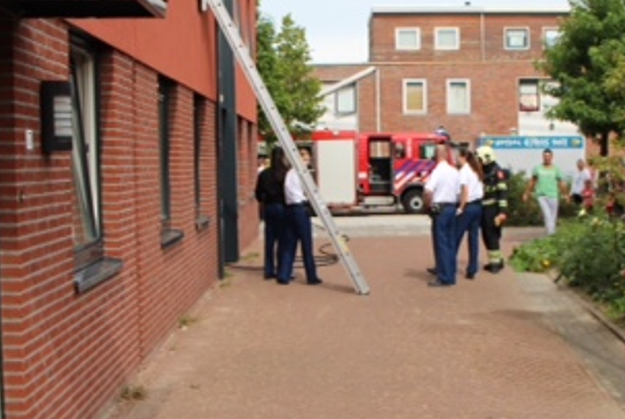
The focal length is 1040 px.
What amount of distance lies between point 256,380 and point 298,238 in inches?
224

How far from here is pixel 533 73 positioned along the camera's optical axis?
47630 millimetres

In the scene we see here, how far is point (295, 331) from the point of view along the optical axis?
33.4 ft

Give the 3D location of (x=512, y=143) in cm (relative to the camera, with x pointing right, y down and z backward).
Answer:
(684, -226, -3512)

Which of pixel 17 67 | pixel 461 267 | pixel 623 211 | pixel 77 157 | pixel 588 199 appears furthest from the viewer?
pixel 588 199

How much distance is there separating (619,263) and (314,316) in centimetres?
355

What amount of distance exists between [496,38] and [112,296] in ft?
165

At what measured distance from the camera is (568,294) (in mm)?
12716

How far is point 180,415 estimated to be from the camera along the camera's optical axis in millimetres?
6986

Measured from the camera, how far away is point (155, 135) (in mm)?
9524

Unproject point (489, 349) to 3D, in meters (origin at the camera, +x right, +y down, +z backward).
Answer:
(1.59, 1.26, -9.24)

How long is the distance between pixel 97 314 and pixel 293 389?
1.73 m

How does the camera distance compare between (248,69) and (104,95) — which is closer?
(104,95)

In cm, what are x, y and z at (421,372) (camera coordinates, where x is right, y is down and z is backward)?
(88, 131, -829)

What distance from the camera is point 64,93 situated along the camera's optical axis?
5634 mm

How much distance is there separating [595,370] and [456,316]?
2677 millimetres

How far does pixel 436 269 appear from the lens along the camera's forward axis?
46.8 feet

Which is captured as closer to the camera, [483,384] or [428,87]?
[483,384]

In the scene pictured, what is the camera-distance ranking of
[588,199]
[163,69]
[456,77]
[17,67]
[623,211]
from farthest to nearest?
[456,77] > [588,199] > [623,211] > [163,69] > [17,67]

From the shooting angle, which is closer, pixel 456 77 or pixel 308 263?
pixel 308 263

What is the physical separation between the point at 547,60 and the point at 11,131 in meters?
24.1

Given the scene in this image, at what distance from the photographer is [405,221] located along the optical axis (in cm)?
2855

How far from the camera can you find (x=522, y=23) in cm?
5508
